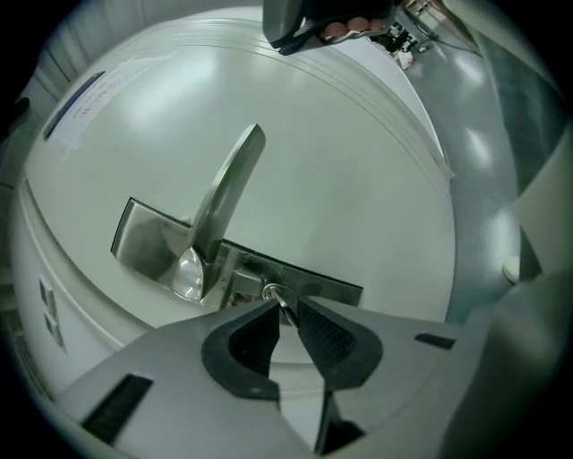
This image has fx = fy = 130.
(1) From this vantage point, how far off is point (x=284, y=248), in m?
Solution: 0.160 m.
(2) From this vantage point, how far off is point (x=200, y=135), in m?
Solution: 0.140 m.
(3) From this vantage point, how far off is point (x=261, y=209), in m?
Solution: 0.156 m.
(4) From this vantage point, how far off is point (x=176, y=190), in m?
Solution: 0.128 m.
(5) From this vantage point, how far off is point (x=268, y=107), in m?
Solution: 0.174 m.
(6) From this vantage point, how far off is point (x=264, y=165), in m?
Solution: 0.163 m.
